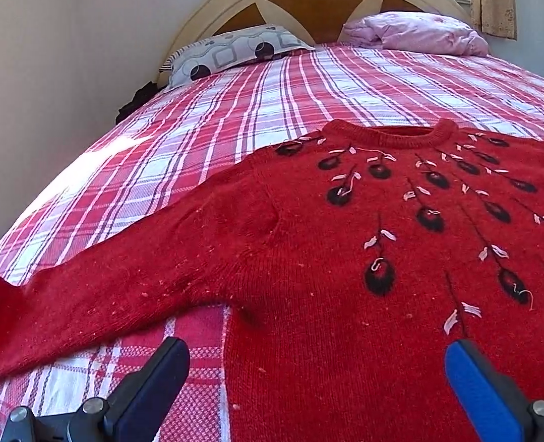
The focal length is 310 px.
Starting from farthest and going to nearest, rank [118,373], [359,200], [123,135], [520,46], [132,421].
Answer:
[520,46], [123,135], [359,200], [118,373], [132,421]

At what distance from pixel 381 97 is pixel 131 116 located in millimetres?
702

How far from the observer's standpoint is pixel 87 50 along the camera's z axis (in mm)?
1495

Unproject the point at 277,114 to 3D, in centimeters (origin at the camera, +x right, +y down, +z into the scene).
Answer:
(0.5, -17.0, 47.8)

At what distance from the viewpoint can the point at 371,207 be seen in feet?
0.757

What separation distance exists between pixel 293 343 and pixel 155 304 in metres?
0.101

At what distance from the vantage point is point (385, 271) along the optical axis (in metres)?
0.176

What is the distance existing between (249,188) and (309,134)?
11.3cm

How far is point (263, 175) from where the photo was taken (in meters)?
0.300

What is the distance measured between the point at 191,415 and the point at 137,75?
76.61 inches

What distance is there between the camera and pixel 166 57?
5.096 feet

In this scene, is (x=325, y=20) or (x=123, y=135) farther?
(x=325, y=20)

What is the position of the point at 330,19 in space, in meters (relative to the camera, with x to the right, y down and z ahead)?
(0.266, -1.075, 1.371)

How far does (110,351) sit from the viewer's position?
0.177 metres

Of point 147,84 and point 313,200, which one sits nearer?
point 313,200

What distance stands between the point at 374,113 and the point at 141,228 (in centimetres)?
34.2

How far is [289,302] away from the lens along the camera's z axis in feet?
0.553

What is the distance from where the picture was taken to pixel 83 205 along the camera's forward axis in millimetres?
374

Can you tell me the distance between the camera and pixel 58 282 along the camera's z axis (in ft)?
0.801

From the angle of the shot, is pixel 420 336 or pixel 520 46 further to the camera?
pixel 520 46

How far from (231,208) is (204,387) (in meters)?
0.155

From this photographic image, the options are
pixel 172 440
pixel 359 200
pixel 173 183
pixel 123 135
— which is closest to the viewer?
pixel 172 440

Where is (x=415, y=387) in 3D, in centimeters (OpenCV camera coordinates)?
(6.4, 7.5, 11.5)
